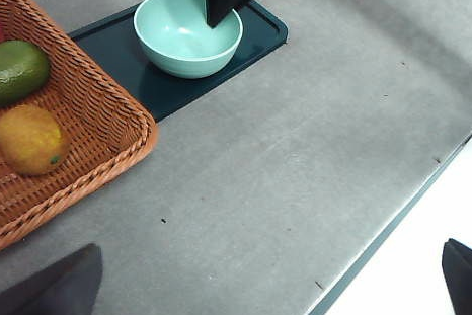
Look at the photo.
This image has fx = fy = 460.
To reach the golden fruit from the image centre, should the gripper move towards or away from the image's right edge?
away from
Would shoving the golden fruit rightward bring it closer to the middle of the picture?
yes
